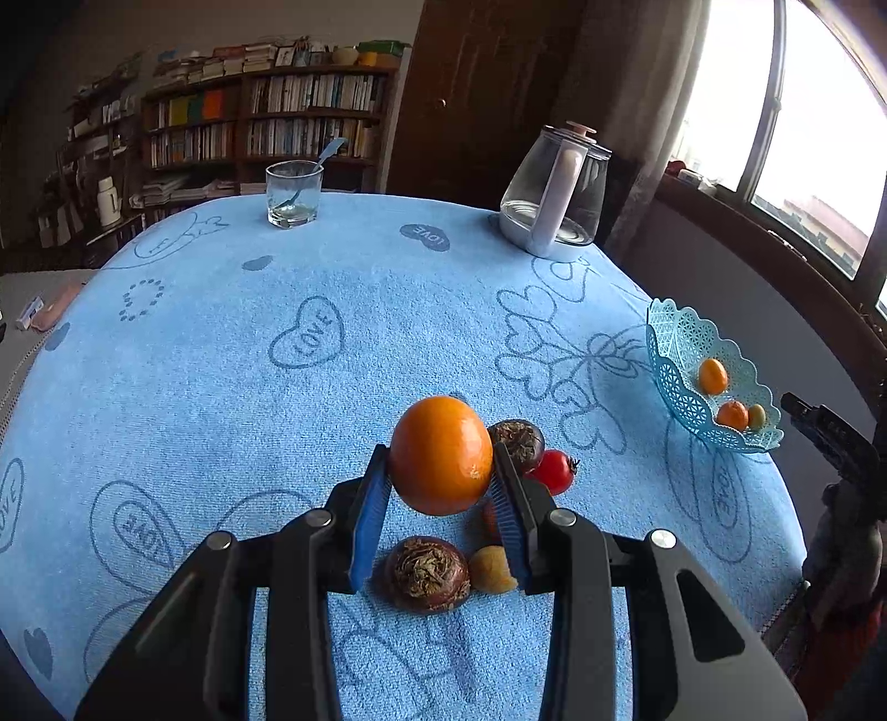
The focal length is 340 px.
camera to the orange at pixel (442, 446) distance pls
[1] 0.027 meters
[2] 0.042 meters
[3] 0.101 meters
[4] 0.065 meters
[3]
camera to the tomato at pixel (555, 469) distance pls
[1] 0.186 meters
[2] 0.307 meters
[1]
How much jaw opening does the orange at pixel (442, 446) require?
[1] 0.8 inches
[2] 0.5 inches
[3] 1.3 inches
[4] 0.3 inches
[3]
